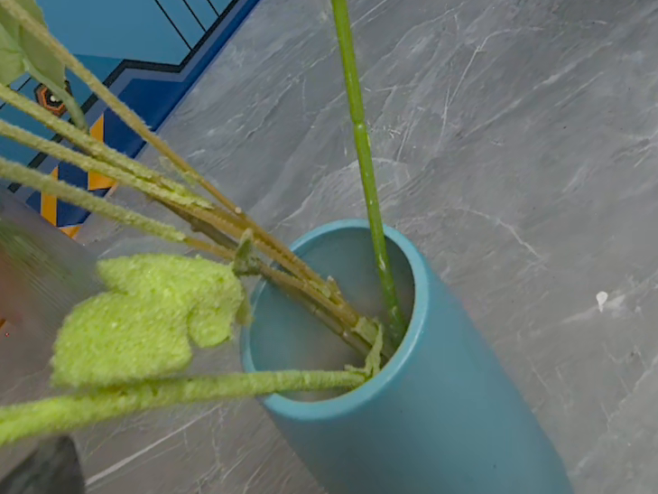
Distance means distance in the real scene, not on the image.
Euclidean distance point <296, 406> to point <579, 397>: 24 cm
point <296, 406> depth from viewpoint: 20 cm
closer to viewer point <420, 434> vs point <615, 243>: Point <420, 434>
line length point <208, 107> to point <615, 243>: 53 cm
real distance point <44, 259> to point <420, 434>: 44 cm
